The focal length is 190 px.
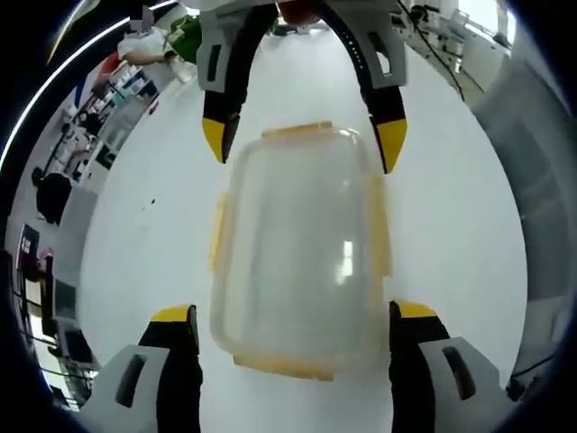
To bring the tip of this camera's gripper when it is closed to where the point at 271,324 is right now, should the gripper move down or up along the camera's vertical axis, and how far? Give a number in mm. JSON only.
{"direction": "down", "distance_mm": 50}

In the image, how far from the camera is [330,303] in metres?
0.15

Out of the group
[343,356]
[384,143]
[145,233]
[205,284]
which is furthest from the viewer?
[145,233]

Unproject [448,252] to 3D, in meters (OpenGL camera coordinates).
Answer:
(0.150, -0.034, -0.138)

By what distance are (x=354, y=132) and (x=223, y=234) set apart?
0.20m

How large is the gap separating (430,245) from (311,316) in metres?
0.13

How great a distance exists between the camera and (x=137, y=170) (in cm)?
37.4

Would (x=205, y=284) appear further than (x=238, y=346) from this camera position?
Yes

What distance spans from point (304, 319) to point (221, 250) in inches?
4.58

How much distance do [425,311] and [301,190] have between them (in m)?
0.16

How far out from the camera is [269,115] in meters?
0.28

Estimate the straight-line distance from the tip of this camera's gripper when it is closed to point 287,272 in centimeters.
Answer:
5.0

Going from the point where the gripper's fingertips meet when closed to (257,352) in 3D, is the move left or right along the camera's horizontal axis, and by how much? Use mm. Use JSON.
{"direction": "left", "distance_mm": 33}

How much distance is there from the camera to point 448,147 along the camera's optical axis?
0.570 feet

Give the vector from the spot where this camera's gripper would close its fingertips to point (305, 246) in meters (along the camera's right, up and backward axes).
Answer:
(0.014, 0.023, -0.055)

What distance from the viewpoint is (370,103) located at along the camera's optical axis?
0.301ft

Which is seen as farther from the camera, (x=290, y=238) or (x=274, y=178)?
(x=274, y=178)

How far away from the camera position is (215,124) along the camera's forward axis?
116 mm

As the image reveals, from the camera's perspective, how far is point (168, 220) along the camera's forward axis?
0.25m

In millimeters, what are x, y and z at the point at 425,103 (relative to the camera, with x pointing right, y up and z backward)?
(212, 182, -209)

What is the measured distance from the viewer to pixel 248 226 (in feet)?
0.67

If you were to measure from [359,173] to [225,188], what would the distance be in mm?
165

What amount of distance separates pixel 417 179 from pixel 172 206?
33.8 cm

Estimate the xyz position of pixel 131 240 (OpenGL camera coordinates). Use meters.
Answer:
(-0.316, -0.045, -0.272)

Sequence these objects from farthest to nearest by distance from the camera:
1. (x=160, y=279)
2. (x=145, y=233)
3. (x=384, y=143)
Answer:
(x=145, y=233)
(x=160, y=279)
(x=384, y=143)

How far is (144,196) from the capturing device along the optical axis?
30.6 centimetres

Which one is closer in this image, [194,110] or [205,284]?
[205,284]
